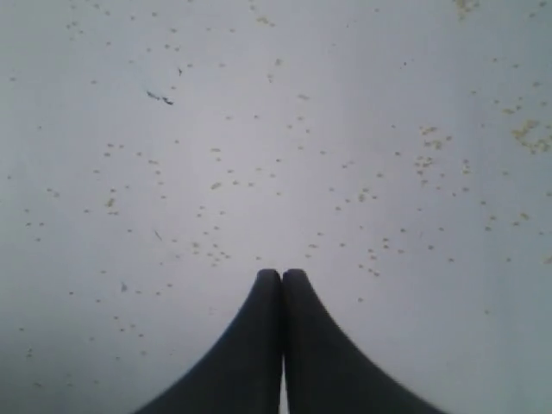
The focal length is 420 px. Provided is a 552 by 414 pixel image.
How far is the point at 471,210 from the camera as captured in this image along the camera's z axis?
18.8 cm

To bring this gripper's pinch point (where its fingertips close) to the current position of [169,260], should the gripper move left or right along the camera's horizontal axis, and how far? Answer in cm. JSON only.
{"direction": "left", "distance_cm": 5.6}

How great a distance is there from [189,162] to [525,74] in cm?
15.4

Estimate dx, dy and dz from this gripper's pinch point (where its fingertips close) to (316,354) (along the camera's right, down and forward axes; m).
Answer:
(0.006, -0.002, -0.044)

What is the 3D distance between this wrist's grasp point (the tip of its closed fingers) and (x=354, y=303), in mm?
94

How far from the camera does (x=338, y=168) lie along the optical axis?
197 millimetres

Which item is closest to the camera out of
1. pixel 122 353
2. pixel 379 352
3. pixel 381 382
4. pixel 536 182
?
pixel 381 382

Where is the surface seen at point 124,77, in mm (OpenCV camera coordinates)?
(-75, -55, 212)

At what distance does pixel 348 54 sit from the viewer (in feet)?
0.627

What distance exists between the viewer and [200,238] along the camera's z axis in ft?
0.702

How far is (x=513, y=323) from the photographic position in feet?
0.625

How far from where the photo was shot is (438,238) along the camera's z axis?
192 mm

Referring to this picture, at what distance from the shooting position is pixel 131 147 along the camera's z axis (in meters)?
0.215

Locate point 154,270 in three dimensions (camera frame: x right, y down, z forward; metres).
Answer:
(-0.062, 0.043, 0.221)

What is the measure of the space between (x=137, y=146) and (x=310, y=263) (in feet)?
0.342

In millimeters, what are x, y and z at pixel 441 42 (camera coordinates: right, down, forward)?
(71, -62, 183)

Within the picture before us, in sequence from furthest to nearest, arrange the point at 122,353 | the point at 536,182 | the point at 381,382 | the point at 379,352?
the point at 122,353, the point at 379,352, the point at 536,182, the point at 381,382

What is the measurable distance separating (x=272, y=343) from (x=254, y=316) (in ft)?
0.034

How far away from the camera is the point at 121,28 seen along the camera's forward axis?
8.27 inches

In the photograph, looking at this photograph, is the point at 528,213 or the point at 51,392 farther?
the point at 51,392

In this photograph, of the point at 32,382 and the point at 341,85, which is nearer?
the point at 341,85

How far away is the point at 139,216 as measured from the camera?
0.718 ft

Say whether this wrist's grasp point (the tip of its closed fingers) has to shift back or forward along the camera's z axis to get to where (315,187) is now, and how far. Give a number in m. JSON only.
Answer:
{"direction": "forward", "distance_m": 0.081}

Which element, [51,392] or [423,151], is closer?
[423,151]

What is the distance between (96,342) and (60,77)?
0.142 metres

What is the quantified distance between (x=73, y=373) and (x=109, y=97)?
153 mm
